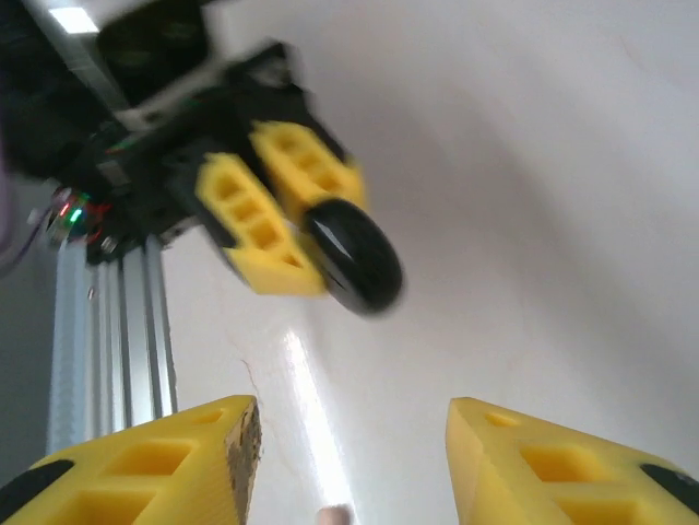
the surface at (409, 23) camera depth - 15 inches
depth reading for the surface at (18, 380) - 16 inches
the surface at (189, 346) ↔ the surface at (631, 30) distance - 16 inches
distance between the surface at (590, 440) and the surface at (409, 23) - 16 inches
